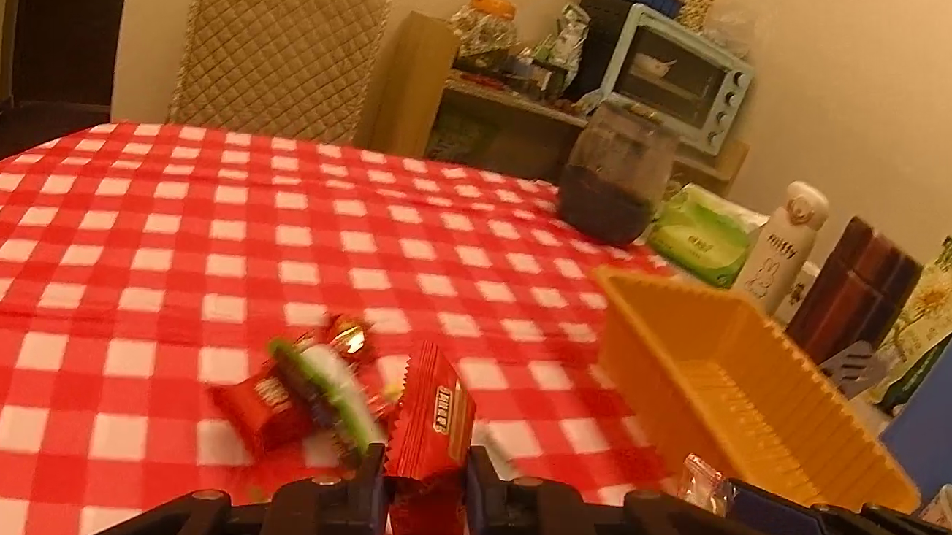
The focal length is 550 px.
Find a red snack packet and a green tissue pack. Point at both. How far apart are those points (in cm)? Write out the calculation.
Red snack packet: pixel (433, 428), depth ~ 13.8 cm
Green tissue pack: pixel (705, 233), depth ~ 65.6 cm
Difference across the image ~ 39.8 cm
Depth difference = 65.6 - 13.8 = 51.8 cm
Total distance = sqrt(difference across the image**2 + depth difference**2) = sqrt(39.8**2 + 51.8**2) = 65.3 cm
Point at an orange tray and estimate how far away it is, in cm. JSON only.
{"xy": [717, 385], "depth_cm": 44.3}
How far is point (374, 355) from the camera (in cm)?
33.0
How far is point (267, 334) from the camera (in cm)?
32.5
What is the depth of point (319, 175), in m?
0.55
